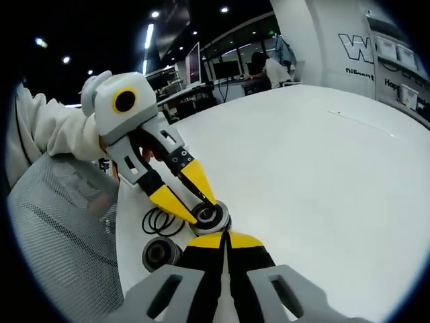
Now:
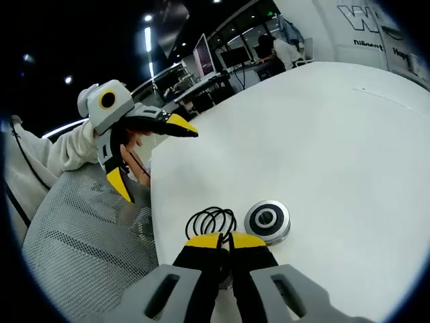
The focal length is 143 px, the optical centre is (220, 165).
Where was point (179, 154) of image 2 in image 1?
hidden
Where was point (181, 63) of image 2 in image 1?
[173, 67]
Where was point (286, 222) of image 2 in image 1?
[225, 225]
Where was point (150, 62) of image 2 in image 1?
[145, 60]
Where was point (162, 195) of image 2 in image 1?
[128, 191]
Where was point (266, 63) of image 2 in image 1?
[254, 80]
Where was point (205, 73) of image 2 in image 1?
[191, 81]
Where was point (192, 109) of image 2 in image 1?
[175, 115]
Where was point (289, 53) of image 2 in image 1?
[278, 73]
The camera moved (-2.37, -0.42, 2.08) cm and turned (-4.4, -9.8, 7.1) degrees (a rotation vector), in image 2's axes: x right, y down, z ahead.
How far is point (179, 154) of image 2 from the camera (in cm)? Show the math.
In image 1: hidden, so can't triangulate
Depth ≈ 35.1 cm
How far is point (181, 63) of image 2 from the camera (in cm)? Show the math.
In image 1: (173, 67)
Lens distortion: too large to triangulate
Depth ≈ 364.8 cm
